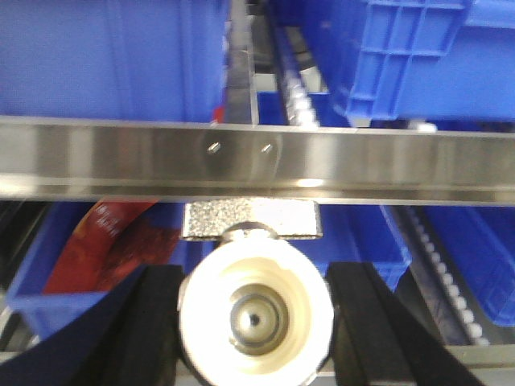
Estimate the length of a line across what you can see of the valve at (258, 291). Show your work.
Actual span: about 3.6 cm
Endpoints: (180, 291), (328, 291)
Apparent span = 328 - 180 = 148 px
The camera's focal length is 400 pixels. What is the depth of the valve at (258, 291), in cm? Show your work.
Distance = focal length * actual span / apparent span = 400 * 3.6 / 148 = 9.7 cm
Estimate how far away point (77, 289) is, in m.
0.82
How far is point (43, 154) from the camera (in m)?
0.41
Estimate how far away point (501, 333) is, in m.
0.85
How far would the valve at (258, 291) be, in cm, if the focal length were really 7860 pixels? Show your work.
Distance = focal length * actual span / apparent span = 7860 * 3.6 / 148 = 191.2 cm
